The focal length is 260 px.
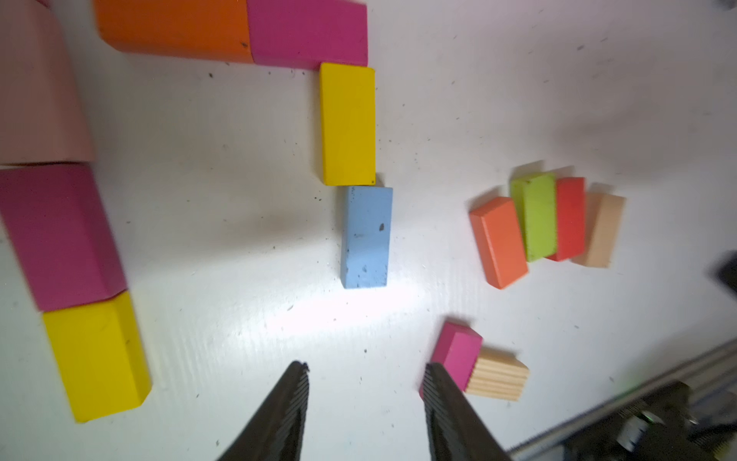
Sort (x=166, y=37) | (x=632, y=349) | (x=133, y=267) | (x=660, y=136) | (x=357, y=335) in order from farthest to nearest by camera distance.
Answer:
1. (x=632, y=349)
2. (x=660, y=136)
3. (x=357, y=335)
4. (x=133, y=267)
5. (x=166, y=37)

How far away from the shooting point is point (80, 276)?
0.387ft

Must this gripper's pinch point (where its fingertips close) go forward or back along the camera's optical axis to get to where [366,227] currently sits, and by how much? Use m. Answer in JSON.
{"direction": "forward", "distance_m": 0.057}

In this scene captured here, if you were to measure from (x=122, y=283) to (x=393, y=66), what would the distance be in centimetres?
18.6

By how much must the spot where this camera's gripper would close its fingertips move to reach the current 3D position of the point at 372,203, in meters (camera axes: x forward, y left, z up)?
(0.055, -0.003, 0.065)

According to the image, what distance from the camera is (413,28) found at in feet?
0.503

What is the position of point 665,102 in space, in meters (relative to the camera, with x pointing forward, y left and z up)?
(0.226, -0.264, 0.105)

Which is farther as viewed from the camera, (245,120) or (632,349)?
(632,349)

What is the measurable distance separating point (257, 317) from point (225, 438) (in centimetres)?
7.9

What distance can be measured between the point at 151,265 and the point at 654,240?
41.9cm

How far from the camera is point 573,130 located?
0.202 m

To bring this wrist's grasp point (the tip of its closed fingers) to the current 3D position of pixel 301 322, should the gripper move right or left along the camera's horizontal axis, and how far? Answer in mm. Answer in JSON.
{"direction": "left", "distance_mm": 42}

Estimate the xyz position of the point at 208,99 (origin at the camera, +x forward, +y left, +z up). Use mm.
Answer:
(132, 81, 62)

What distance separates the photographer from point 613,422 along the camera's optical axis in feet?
0.908

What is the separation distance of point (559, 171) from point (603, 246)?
7.3 cm

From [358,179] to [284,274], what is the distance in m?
0.070

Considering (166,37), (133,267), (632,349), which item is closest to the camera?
(166,37)

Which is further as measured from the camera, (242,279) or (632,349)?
(632,349)

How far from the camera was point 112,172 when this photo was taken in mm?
126

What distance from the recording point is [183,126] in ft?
0.428

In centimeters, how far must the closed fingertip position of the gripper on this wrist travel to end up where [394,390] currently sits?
12.1

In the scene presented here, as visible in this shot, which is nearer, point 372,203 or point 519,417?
point 372,203

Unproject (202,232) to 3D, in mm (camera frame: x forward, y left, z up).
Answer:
(141, 90, -2)

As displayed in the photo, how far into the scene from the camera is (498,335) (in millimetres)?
218

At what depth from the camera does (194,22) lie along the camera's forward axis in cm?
11.4

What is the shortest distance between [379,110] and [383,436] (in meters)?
0.224

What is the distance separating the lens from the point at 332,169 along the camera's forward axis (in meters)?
0.141
